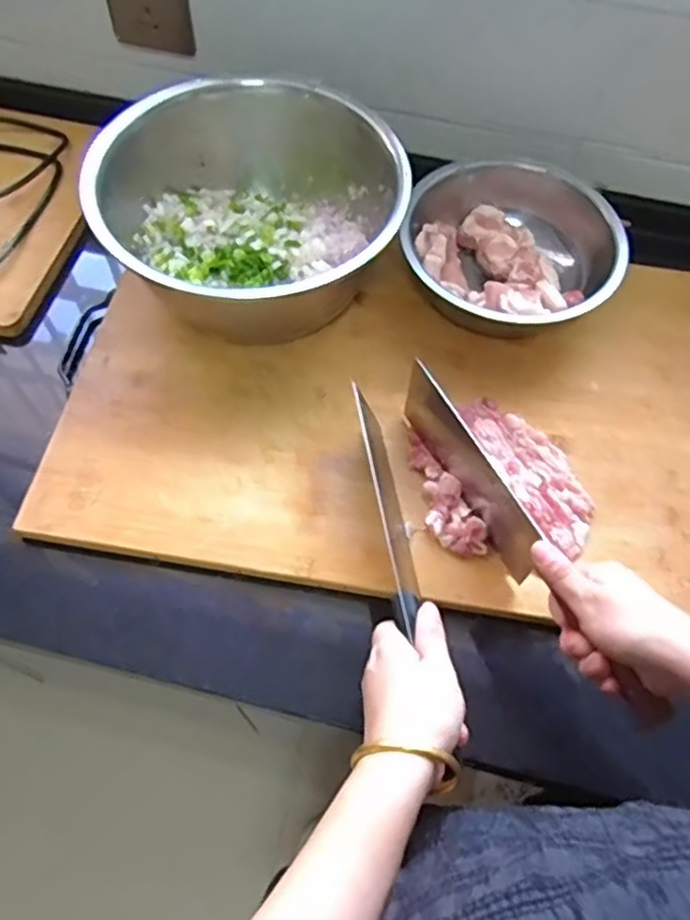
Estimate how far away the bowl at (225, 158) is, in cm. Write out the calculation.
Opposite edges: (77, 193), (411, 193)
Actual size ~ 31.1 cm
Size in pixels = 411 - 77 = 334 px
Focal length ~ 670 px
Distance = focal length * actual size / size in pixels = 670 * 31.1 / 334 = 62.4 cm
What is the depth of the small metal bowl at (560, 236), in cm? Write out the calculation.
Opposite edges: (400, 247), (629, 247)
Actual size ~ 22.0 cm
Size in pixels = 629 - 400 = 229 px
Distance = focal length * actual size / size in pixels = 670 * 22.0 / 229 = 64.4 cm
